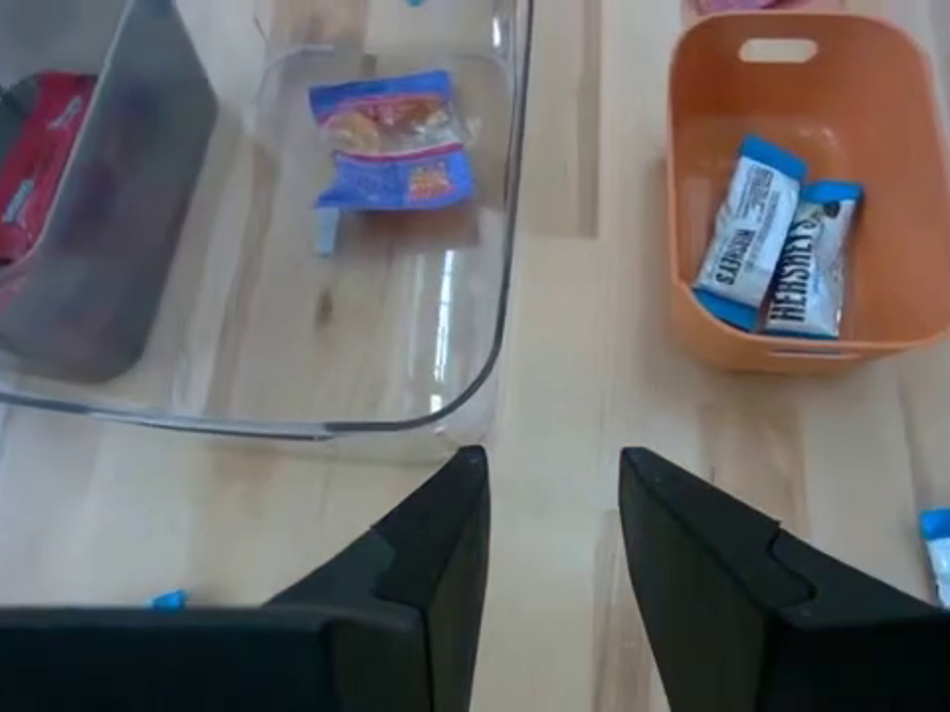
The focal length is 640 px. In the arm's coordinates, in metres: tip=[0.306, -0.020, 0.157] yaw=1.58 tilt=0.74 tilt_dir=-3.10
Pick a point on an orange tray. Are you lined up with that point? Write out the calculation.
Orange tray: pixel (812, 80)
Where the gripper would land if lowered straight down: (540, 564)
Gap right in the image ≈ 0.133 m
Gap up in the image ≈ 0.212 m
Image right, in the arm's axes = (cos(yaw), sin(yaw)) = (cos(1.58), sin(1.58)) = (-0.009, 1.000)
Image up, in the arm's axes = (-sin(yaw), cos(yaw)) = (-1.000, -0.009)
Move = gap right × image right + gap up × image up = 0.133 × (-0.009, 1.000) + 0.212 × (-1.000, -0.009) = (-0.213, 0.131) m
Goal = tip + move = (0.306, -0.020) + (-0.213, 0.131) = (0.093, 0.111) m
Distance to move = √((-0.213)² + 0.131²) = 0.250 m
Lined up (within 0.02 m)? 0.250 ≥ 0.02, so no
